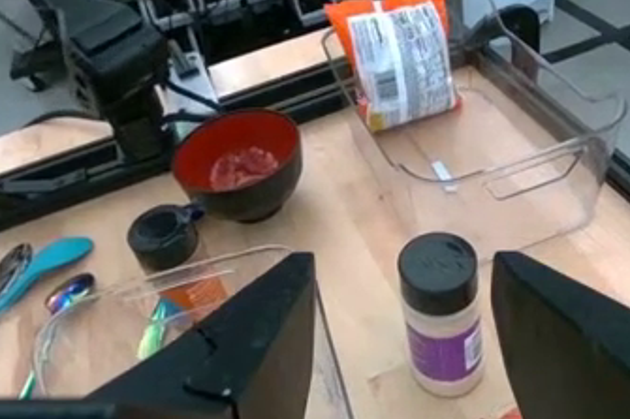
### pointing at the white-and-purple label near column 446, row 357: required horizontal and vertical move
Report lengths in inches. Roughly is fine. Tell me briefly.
Roughly 2 in right and 7 in down.

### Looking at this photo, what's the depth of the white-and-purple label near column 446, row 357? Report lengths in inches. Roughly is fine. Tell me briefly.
The depth is 14 in.

